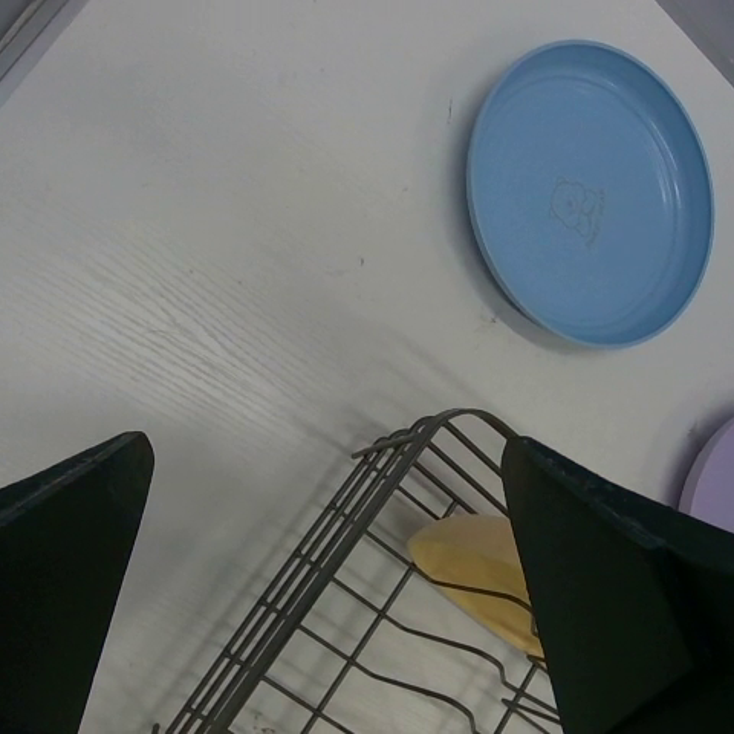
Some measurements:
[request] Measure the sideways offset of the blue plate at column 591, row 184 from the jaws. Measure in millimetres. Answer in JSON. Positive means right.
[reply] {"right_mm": 170}
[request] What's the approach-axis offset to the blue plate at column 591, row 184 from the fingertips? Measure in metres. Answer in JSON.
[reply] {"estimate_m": 0.280}
